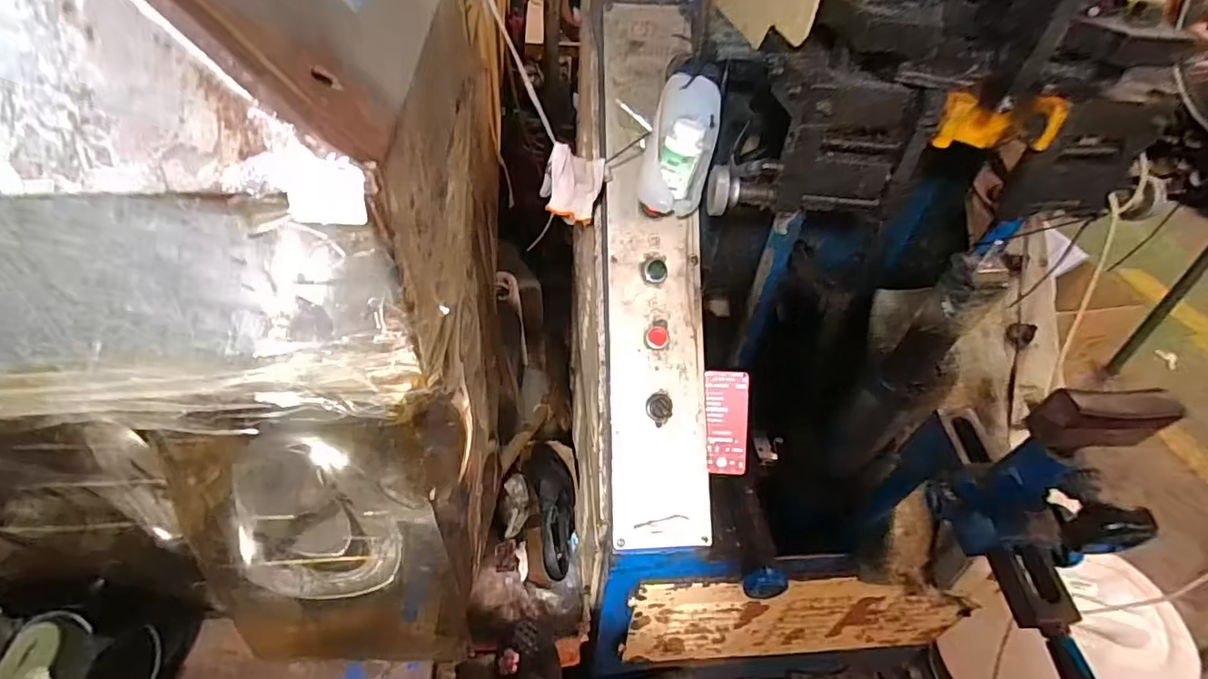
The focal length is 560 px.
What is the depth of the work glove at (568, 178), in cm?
71.6
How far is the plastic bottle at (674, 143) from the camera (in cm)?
68.7
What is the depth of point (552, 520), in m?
0.986
